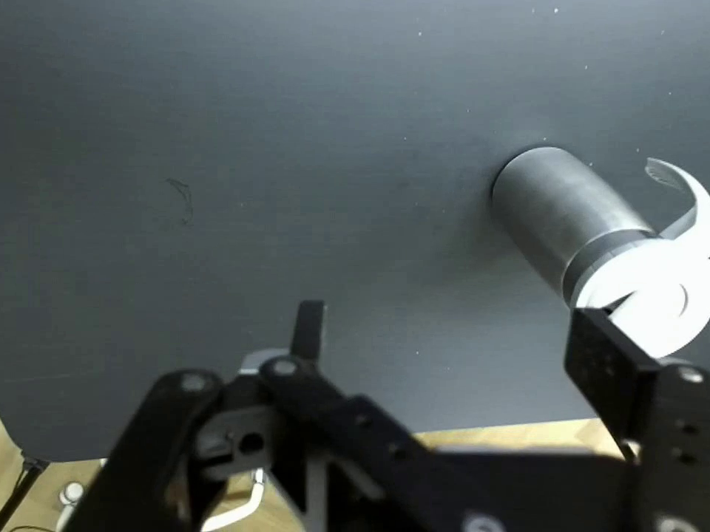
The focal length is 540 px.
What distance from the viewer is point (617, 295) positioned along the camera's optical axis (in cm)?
34.4

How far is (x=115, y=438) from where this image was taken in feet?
2.37

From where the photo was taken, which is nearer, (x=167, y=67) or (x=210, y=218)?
(x=167, y=67)

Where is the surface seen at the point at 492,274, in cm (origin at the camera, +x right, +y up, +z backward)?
(15.4, -1.0, -61.2)

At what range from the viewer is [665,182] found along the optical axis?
16.75 inches

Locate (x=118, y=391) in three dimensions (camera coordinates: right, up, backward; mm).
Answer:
(-301, -161, -687)

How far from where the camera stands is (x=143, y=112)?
53.0cm

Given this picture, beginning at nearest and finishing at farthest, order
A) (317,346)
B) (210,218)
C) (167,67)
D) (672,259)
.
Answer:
1. (317,346)
2. (672,259)
3. (167,67)
4. (210,218)

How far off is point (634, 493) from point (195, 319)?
605 millimetres

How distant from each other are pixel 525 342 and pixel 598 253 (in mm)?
317

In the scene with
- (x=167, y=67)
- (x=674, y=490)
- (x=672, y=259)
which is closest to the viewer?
(x=674, y=490)

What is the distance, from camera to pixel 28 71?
1.682 feet

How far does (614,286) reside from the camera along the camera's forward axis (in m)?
0.34

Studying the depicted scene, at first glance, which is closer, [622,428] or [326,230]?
[622,428]

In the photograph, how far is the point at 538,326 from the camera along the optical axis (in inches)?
25.32

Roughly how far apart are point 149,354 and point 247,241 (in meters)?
0.20

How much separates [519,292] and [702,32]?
0.30 m

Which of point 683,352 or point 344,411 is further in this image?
point 683,352

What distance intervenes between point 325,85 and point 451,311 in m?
0.29

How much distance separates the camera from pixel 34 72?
20.19 inches

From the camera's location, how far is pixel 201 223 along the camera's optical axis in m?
0.58

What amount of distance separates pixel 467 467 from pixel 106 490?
0.06 metres

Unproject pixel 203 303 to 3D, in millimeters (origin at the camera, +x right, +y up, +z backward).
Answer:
(-176, -43, -629)
